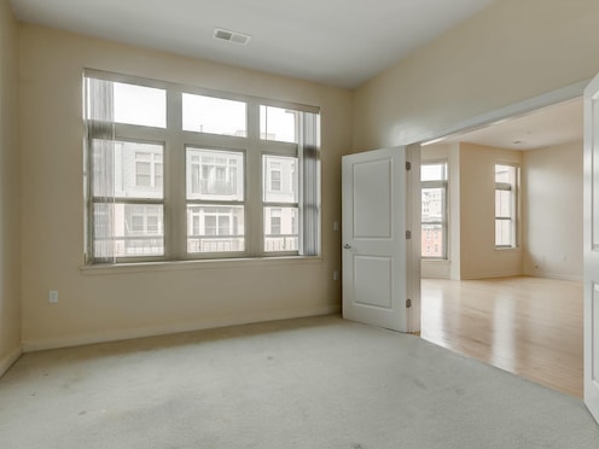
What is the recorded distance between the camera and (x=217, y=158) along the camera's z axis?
4390 millimetres

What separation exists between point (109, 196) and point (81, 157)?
0.44 m

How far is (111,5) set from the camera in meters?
3.19

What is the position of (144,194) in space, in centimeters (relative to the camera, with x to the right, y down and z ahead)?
(-168, -32, 399)

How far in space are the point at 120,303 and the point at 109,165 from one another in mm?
1415

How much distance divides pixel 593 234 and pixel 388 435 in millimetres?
1704

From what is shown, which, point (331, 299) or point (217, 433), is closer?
point (217, 433)

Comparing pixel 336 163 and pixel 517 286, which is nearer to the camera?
pixel 336 163

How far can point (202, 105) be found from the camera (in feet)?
14.1

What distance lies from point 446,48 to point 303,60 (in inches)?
60.8

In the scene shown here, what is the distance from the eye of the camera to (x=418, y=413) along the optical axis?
86.7 inches

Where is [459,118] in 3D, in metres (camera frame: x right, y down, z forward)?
(1.51, -1.00, 3.39)

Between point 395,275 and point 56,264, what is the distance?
137 inches

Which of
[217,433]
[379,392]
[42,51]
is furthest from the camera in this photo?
[42,51]

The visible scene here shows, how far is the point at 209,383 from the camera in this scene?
2.72 meters

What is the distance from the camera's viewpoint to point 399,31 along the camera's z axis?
11.8ft

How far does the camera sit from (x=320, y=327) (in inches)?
165

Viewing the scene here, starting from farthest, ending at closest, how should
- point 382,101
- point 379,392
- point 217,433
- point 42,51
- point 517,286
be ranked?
point 517,286
point 382,101
point 42,51
point 379,392
point 217,433

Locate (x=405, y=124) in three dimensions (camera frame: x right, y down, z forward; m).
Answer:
(1.21, -1.14, 4.12)

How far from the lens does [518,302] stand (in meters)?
5.51

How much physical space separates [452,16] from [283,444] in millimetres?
3679

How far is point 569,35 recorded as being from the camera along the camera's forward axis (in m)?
2.48

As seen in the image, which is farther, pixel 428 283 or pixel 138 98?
pixel 428 283
